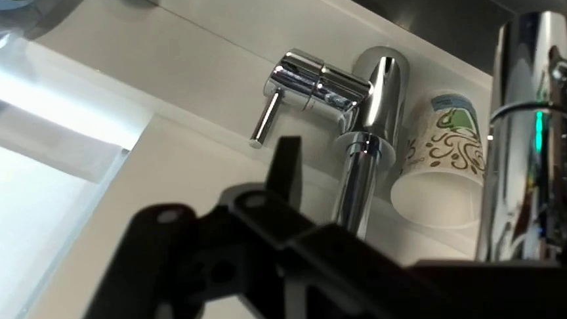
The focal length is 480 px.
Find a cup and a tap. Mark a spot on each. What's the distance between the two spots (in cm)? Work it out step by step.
Cup: at (436, 189), depth ≈ 42.4 cm
Tap: at (357, 97), depth ≈ 41.2 cm
Difference in the image plane ≈ 10.7 cm
Depth difference = 42.4 - 41.2 = 1.2 cm
Distance = sqrt(difference in the image plane^2 + depth difference^2) = sqrt(10.7^2 + 1.2^2) = 10.8 cm
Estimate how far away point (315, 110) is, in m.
0.419
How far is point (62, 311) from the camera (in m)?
0.324
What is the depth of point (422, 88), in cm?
47.8
